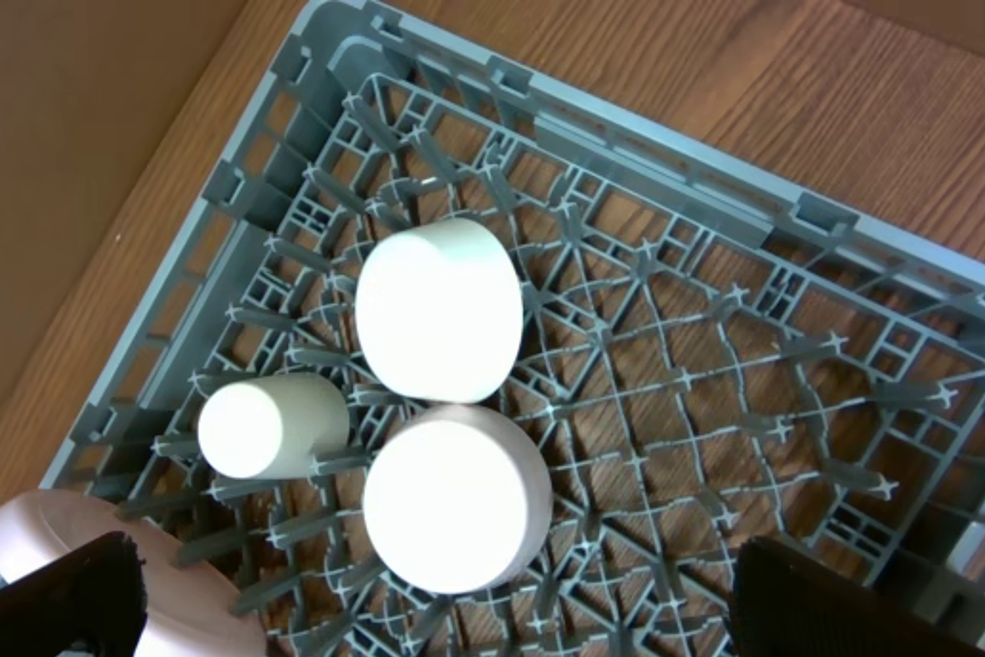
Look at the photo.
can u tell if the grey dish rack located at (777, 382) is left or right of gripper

right

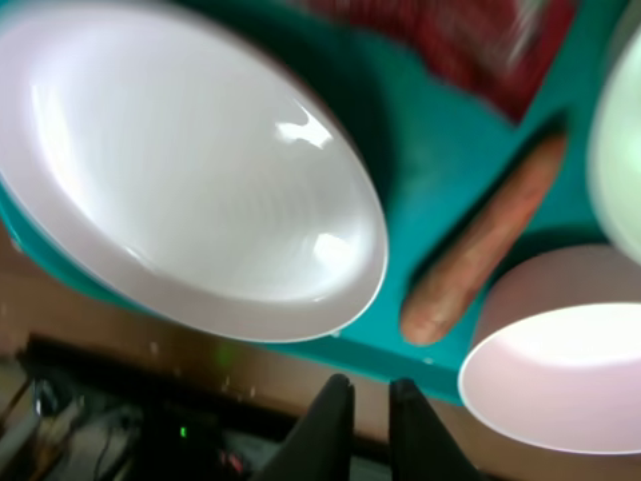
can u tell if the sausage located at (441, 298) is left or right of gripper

right

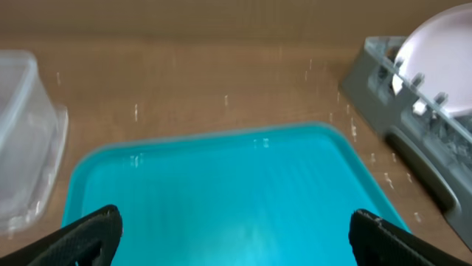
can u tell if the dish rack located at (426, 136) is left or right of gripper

right

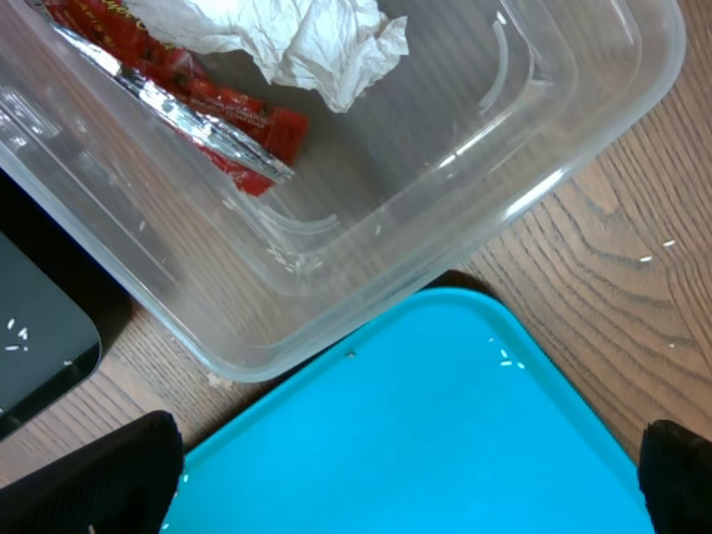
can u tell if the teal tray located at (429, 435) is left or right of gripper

right

